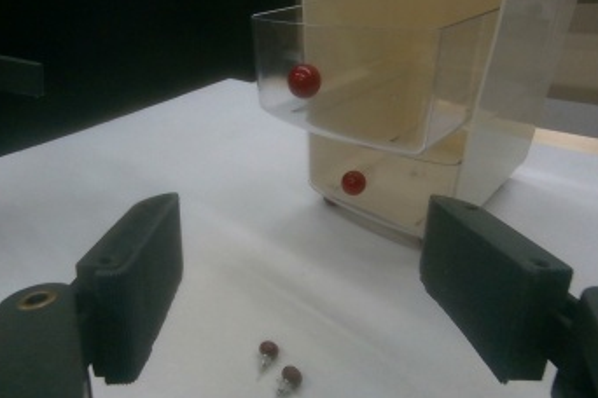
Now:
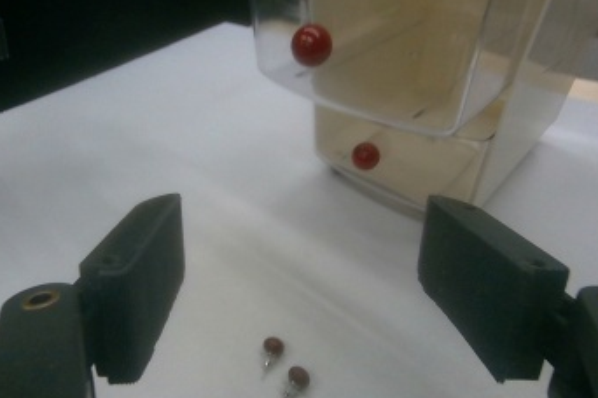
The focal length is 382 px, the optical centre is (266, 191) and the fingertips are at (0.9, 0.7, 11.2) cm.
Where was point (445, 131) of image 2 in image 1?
[415, 151]
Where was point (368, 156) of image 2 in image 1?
[355, 182]
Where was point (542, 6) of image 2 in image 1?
[487, 57]
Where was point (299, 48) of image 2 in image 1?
[294, 82]
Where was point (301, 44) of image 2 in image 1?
[295, 79]
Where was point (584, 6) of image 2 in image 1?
[530, 67]
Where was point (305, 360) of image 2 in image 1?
[298, 362]
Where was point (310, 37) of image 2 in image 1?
[303, 74]
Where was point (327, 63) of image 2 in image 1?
[318, 97]
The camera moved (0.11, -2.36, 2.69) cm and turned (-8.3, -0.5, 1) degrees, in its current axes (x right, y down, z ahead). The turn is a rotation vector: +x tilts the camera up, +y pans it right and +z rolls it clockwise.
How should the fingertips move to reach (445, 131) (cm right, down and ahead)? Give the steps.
Match in image 1: (415, 151)
Lens distortion: small
Corrected for the turn = (415, 151) rotated by (8.3, 0.5, -1) degrees = (422, 91)
Disparity in y = 91 − 131 = -40 px
Pixels from centre = 91 − 191 = -100 px
Depth = (focal length × move down − pixels from centre × move ahead) ÷ disparity = (382 × (-2.36) − (-100) × 2.69) ÷ (-40) = (-901.52 − (-269)) ÷ (-40) = -632.52 ÷ (-40) = 15.8 cm
Right of the camera = (x − centre x) × depth ÷ focal length = (445 − 266) × 15.8 ÷ 382 = 7.4 cm
Down from the camera = (y − centre y) × depth ÷ focal length = (131 − 191) × 15.8 ÷ 382 = -2.5 cm
From the fingertips = (right, down, depth) − fingertips = (7.4, -2.5, 15.8) − (0.9, 0.7, 11.2) = (6.5, -3.2, 4.6) cm
Between the fingers? no
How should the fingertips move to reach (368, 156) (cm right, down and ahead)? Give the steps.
Match in image 1: (355, 182)
Lens distortion: small
Corrected for the turn = (355, 182) rotated by (8.3, 0.5, -1) degrees = (359, 124)
Disparity in y = 124 − 156 = -32 px
Pixels from centre = 124 − 191 = -67 px
Depth = (focal length × move down − pixels from centre × move ahead) ÷ disparity = (382 × (-2.36) − (-67) × 2.69) ÷ (-32) = (-901.52 − (-180.23)) ÷ (-32) = -721.29 ÷ (-32) = 22.5 cm
Right of the camera = (x − centre x) × depth ÷ focal length = (368 − 266) × 22.5 ÷ 382 = 6.0 cm
Down from the camera = (y − centre y) × depth ÷ focal length = (156 − 191) × 22.5 ÷ 382 = -2.1 cm
From the fingertips = (right, down, depth) − fingertips = (6.0, -2.1, 22.5) − (0.9, 0.7, 11.2) = (5.1, -2.8, 11.3) cm
Between the fingers? no
